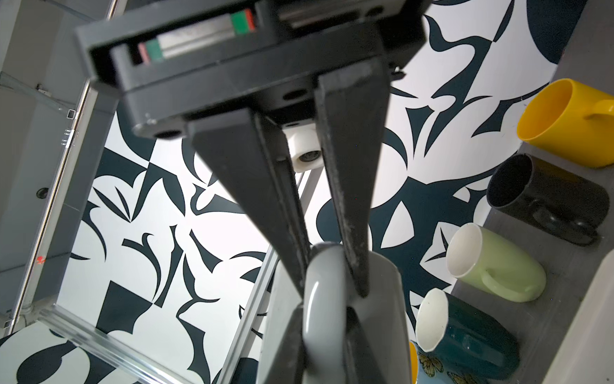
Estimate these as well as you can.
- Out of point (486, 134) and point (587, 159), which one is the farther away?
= point (486, 134)
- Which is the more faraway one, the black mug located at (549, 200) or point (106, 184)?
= point (106, 184)
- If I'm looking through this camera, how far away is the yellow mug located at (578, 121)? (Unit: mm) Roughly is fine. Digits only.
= 254
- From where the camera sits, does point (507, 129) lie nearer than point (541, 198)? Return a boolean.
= false
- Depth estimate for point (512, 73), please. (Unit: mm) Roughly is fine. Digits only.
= 486
